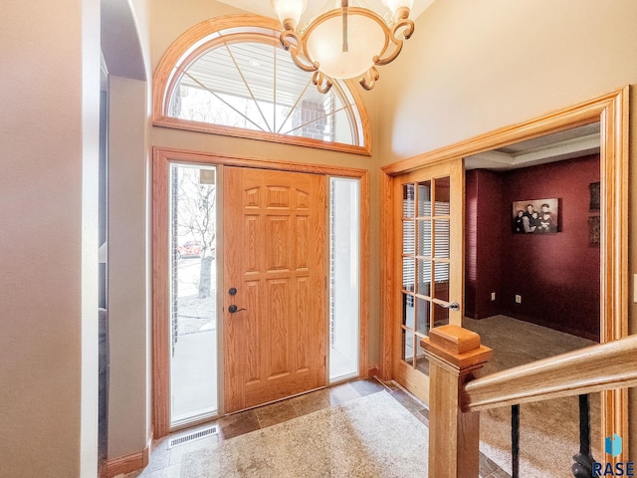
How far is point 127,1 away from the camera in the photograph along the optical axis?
1172mm

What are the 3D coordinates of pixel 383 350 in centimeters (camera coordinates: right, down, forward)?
(67, 114, 264)

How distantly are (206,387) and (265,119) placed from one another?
8.31ft

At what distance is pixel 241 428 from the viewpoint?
6.63ft

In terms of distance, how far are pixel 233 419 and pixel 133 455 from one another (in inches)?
26.4

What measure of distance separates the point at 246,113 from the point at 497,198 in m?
4.45

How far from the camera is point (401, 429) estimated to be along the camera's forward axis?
6.57 ft

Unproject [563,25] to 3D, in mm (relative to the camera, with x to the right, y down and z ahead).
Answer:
(1300, -1131, 1367)

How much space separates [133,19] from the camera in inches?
50.1

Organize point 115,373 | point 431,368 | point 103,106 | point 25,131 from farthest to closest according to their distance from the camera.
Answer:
point 103,106 → point 115,373 → point 431,368 → point 25,131

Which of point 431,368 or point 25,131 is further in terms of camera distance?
point 431,368

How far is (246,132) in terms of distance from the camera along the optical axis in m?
2.14

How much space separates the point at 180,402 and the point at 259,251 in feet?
4.84

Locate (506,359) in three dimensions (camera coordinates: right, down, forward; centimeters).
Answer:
(226, 146, 311)

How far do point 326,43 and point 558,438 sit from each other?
3.01 meters

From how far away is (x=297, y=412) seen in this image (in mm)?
2201

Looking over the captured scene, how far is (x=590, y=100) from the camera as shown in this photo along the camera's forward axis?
4.16 feet

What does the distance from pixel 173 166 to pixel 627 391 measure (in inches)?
117

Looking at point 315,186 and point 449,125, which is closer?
point 449,125

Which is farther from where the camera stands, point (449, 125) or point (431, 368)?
point (449, 125)

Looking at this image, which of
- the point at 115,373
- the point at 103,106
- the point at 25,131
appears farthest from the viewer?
the point at 103,106

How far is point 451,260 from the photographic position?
2100 millimetres

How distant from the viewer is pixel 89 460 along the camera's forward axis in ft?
2.01
